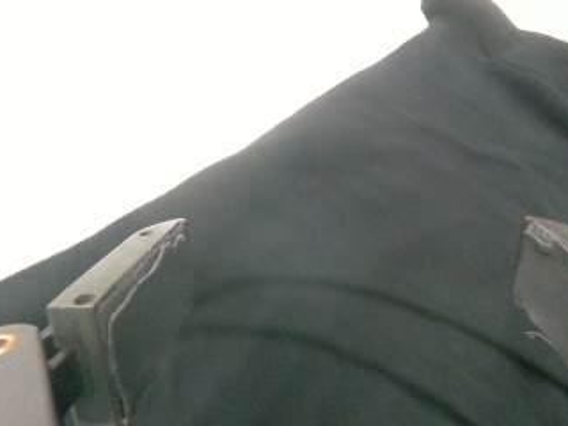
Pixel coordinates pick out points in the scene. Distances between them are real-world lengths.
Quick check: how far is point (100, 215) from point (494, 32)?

28.3 centimeters

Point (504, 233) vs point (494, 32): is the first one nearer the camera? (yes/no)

yes

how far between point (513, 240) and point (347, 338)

8.9 centimeters

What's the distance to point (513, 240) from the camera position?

16.4 centimeters

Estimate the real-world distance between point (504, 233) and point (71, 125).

23.3 centimeters

